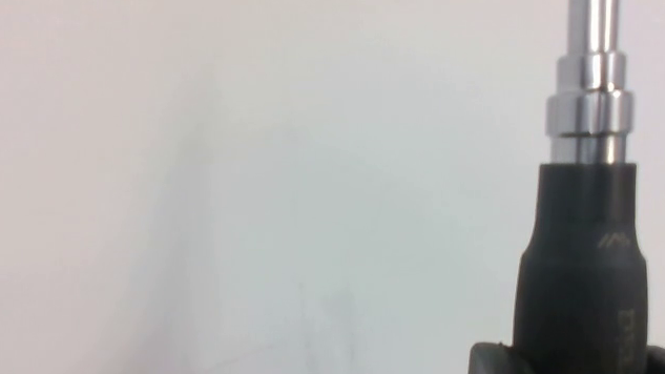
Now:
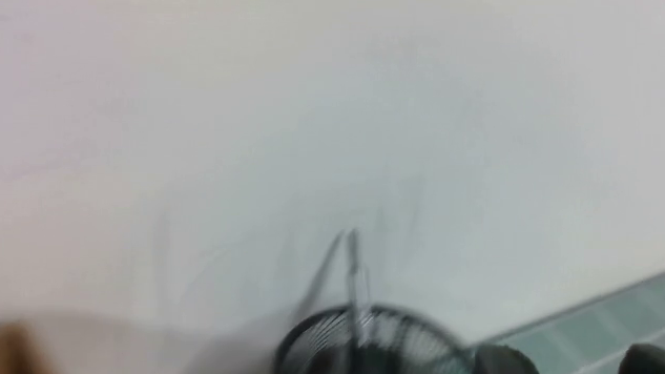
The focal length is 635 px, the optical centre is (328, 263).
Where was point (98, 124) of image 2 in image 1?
out of view
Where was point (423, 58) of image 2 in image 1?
[292, 150]
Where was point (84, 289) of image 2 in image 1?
out of view
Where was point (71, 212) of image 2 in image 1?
out of view
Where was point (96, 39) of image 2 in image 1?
out of view
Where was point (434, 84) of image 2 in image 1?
[314, 180]
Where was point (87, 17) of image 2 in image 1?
out of view
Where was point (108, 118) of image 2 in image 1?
out of view
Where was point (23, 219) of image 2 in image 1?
out of view
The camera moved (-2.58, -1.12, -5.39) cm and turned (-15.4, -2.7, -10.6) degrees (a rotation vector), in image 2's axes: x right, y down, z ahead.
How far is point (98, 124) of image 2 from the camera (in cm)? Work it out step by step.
Match in image 1: out of view, so can't triangulate
Estimated depth ≈ 20.2 cm
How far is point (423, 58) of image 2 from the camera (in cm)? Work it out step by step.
Match in image 1: (292, 150)
Lens distortion: small
Without the rotation = (292, 150) rotated by (15.4, 2.7, 10.6) degrees = (360, -41)
Disparity in y = -41 - 58 = -99 px
Pixels from centre = -41 - 263 = -304 px
Depth = (focal length × move down - pixels from centre × move ahead) / disparity = (635 × (-1.12) - (-304) × (-5.39)) / (-99) = (-711.2 - 1638.56) / (-99) = -2349.76 / (-99) = 23.7 cm
